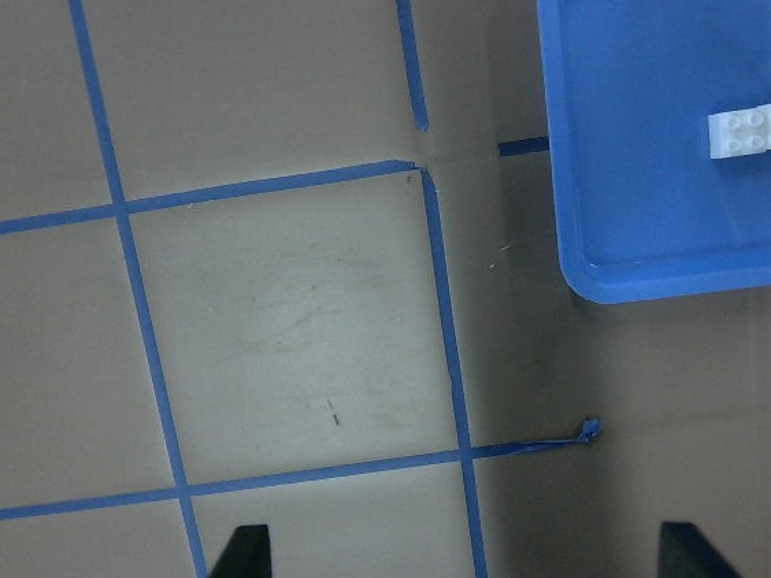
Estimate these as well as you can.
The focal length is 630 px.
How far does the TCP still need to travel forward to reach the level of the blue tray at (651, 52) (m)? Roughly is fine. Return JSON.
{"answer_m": 0.33}

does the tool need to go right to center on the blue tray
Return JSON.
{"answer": true}

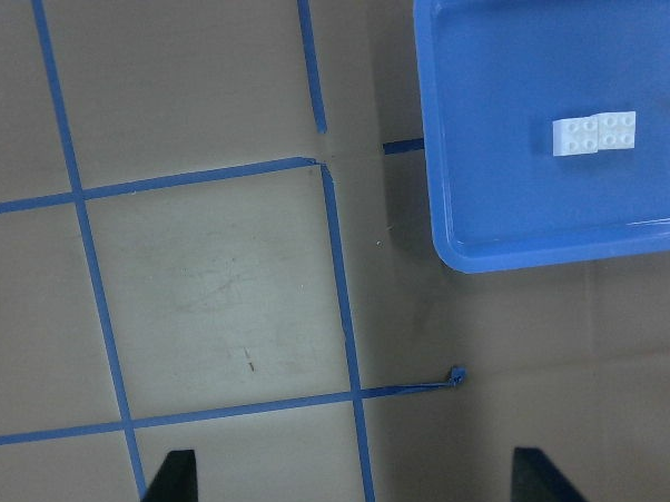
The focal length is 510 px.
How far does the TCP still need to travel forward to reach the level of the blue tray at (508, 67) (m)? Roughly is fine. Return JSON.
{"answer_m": 0.33}

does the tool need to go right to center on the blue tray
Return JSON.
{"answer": true}

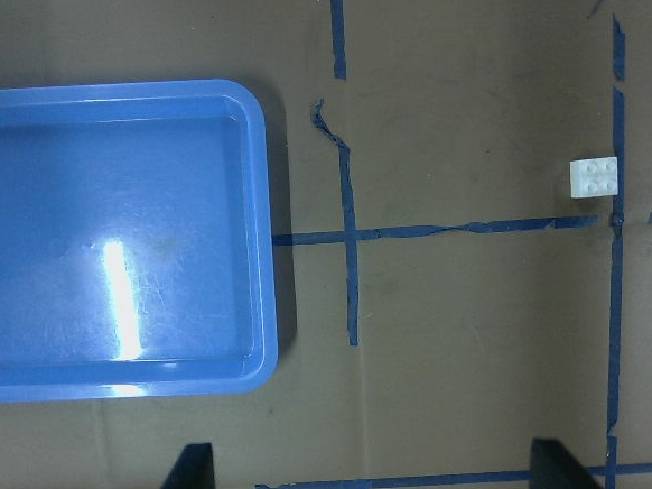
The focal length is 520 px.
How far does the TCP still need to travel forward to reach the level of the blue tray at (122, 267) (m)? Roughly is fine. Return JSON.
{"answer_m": 0.31}

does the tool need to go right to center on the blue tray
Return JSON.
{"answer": false}

